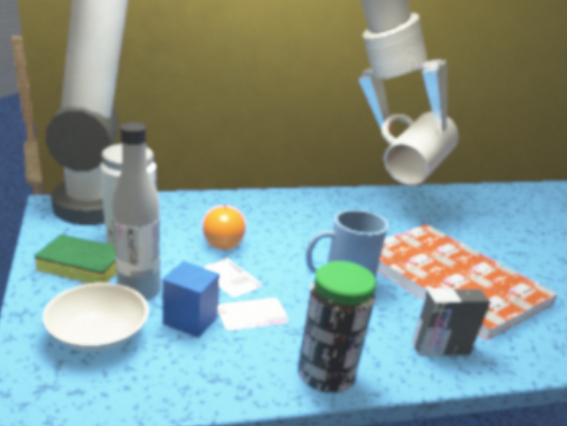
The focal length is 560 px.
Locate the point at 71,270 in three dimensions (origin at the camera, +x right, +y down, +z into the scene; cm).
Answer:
(-29.5, 7.9, 75.6)

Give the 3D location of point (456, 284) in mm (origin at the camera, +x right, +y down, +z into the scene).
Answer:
(249, 106, 829)

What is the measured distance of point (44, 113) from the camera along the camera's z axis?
119.1 centimetres

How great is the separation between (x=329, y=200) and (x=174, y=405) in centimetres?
59.5

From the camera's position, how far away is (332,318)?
573 mm

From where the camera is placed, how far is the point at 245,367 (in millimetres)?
647

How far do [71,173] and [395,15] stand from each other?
1.786 feet

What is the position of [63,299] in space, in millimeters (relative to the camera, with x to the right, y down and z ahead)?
(-276, 107, 678)

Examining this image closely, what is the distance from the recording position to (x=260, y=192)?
1.091 m

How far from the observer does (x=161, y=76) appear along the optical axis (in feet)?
4.025

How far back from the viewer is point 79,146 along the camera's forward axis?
2.803ft

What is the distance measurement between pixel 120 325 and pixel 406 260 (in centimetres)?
44.4

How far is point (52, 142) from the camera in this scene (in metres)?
0.846

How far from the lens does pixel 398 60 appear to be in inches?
34.71

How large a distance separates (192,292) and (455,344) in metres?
0.331

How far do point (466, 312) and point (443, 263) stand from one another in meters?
0.206

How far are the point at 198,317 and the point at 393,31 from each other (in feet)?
1.647

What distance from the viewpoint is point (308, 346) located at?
607 millimetres
